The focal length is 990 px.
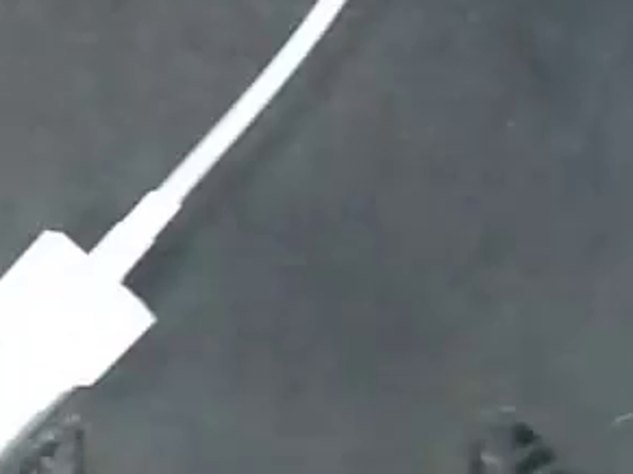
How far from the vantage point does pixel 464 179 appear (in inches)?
8.01

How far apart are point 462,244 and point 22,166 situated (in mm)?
89

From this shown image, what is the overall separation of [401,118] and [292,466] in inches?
2.83

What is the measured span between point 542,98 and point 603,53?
0.016m

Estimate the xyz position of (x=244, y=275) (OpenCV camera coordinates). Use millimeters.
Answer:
(-14, 7, 189)

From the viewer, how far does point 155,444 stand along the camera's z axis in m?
0.185

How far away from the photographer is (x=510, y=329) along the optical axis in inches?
8.27

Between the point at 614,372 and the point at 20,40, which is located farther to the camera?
the point at 614,372

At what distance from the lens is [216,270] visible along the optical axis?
187 mm

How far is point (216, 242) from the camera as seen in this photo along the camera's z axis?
187 millimetres

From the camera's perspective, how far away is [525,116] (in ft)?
0.679

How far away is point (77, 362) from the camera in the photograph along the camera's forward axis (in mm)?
170

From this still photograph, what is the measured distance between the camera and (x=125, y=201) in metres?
0.180

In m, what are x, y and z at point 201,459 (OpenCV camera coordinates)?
(-0.022, 0.044, 0.189)

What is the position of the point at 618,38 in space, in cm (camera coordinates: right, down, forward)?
(6.0, -3.9, 21.3)

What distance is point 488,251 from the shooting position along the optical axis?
207mm

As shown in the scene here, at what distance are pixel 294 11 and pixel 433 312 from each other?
0.065m

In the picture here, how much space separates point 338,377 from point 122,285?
0.048 m

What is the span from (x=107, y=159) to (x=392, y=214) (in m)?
0.058
